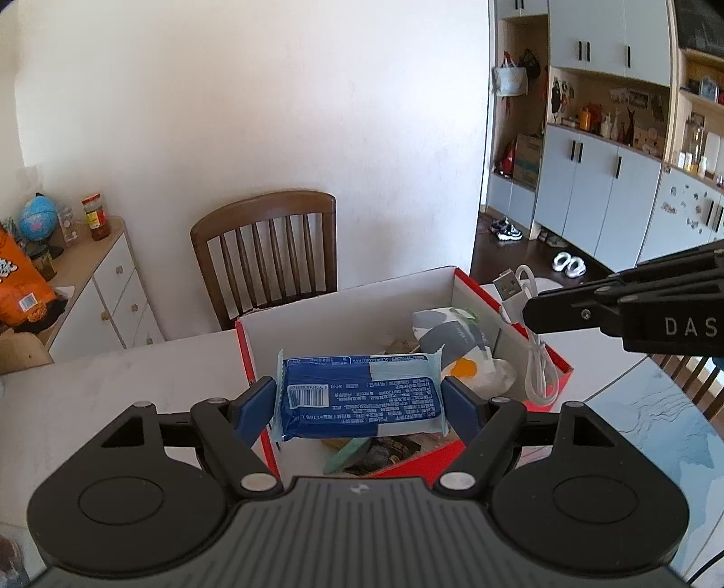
Operator: If I'm looking through this camera, how far away is the spot at x=211, y=204?
Robot: Roughly 94.0 centimetres.
Operator: If I'm looking through this camera, how far away is the spot at x=384, y=332?
Robot: Roughly 42.8 centimetres.
Operator: If I'm looking through this camera, how far away is the spot at x=127, y=74?
Robot: Roughly 62.3 centimetres.
Operator: If I'm looking through this camera, how far away is the spot at x=140, y=116?
Robot: Roughly 71.4 centimetres.
Operator: If I'm looking through this camera, how far away is the spot at x=348, y=451?
Robot: Roughly 30.1 centimetres.
Operator: If I'm looking through this camera, how far away is the spot at x=277, y=208?
Robot: Roughly 95.9 centimetres.
